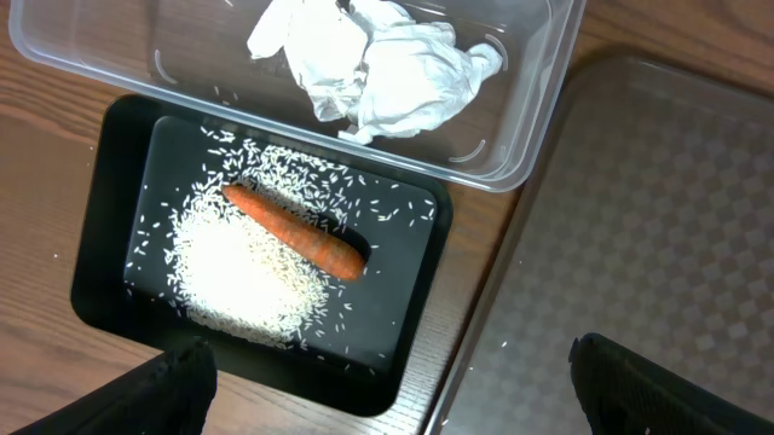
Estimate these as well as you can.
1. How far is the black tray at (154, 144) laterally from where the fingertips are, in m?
left 0.202 metres
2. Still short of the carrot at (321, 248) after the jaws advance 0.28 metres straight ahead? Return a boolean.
false
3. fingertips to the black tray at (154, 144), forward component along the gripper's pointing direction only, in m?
0.256 metres
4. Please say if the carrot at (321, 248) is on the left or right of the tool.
left
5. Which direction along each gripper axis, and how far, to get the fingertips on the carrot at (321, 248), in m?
left 0.052 metres, down 0.081 metres, forward 0.189 metres
